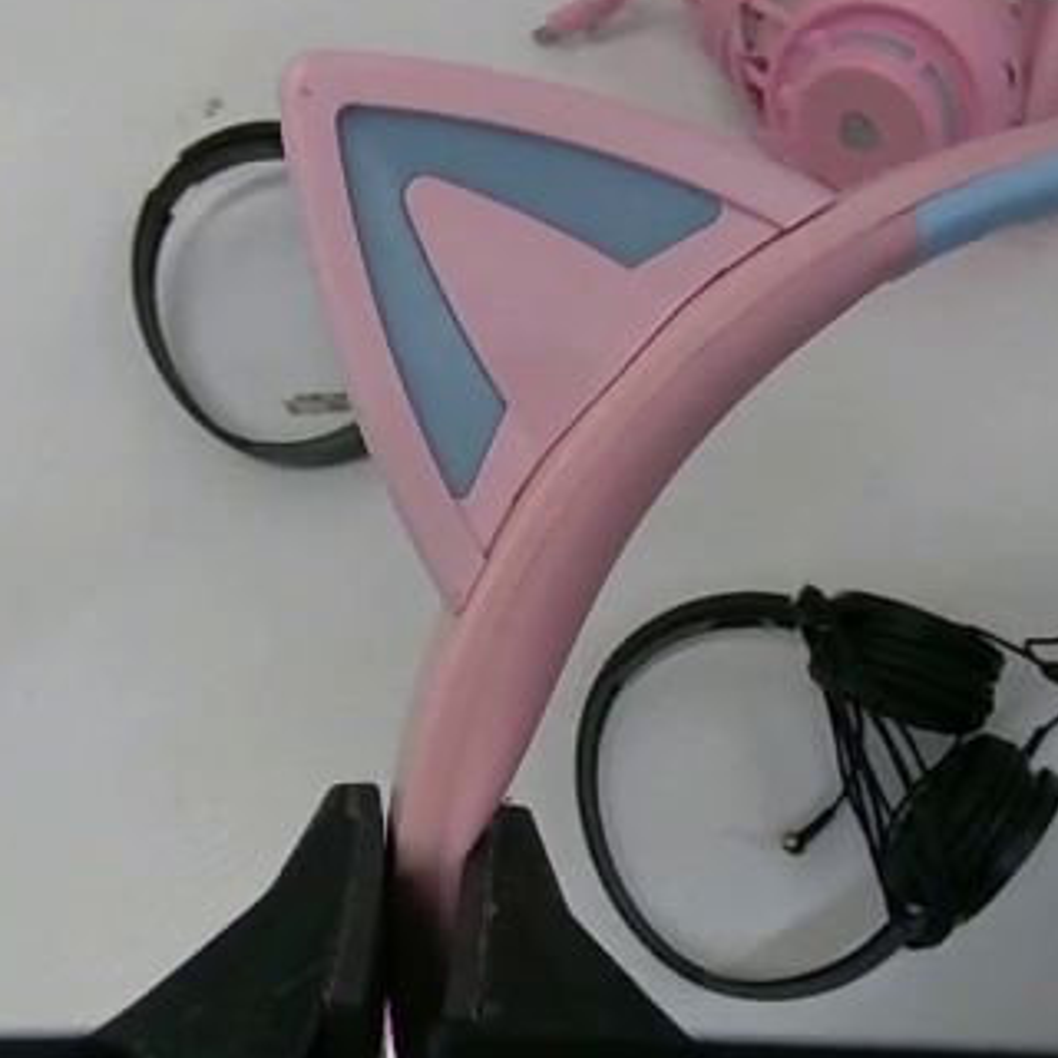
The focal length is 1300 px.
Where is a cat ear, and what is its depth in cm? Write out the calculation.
Position in the image: (510, 226)
Opposite edges: (287, 77), (615, 376)
Apparent span = sqrt((615 - 287)**2 + (376 - 77)**2) = 444 px
Actual span ~ 4.0 cm
Depth = focal length * actual span / apparent span = 1300 * 4.0 / 444 = 11.7 cm
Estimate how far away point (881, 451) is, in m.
0.539
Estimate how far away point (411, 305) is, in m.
0.120
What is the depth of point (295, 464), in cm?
55.0
